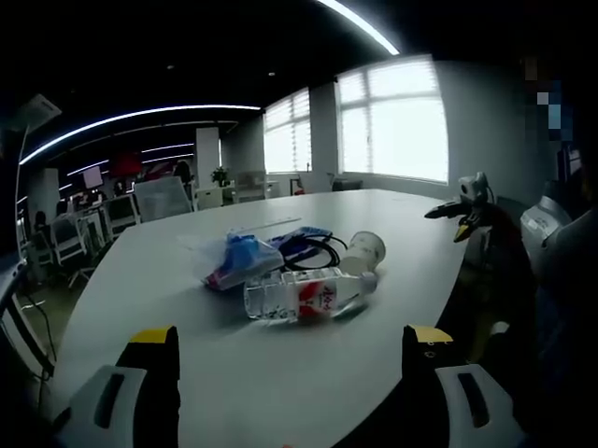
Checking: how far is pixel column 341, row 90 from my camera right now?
Pixel column 341, row 90 sits about 8.5 ft away.
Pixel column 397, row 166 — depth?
Around 7.5 ft.
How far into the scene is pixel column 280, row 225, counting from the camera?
That's 2.2 ft.
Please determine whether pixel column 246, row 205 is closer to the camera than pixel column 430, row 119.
yes
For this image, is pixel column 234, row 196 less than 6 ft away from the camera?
no
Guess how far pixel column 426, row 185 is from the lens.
Approximately 6.5 ft.
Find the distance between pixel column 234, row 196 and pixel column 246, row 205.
I'd say 6.1 ft.
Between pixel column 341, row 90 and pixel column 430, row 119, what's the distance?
Estimated: 5.3 ft.
